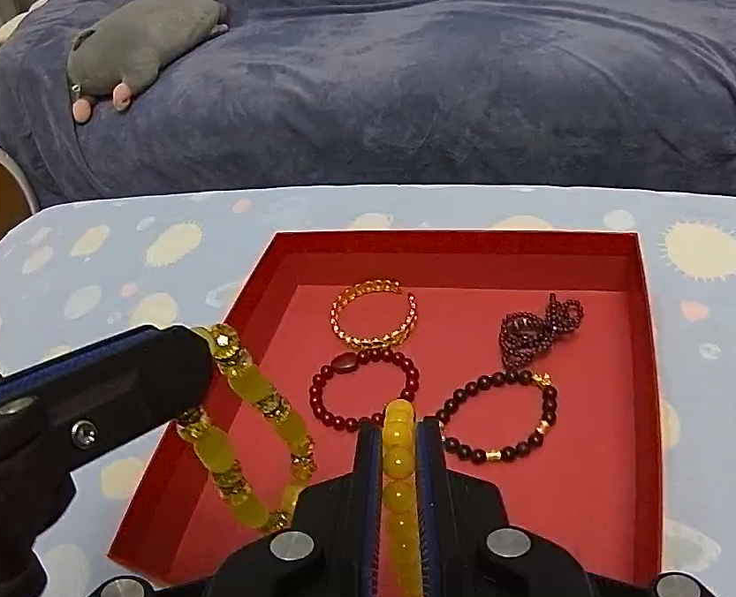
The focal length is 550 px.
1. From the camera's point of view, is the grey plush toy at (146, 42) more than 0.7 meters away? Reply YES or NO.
YES
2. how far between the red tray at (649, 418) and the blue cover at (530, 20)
0.815 meters
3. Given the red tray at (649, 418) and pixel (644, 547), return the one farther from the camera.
the red tray at (649, 418)
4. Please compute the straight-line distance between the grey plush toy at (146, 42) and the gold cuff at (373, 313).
0.995 meters
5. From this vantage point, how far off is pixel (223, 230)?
0.492 meters
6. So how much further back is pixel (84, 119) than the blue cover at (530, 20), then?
0.240 meters
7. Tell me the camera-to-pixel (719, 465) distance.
0.230 meters
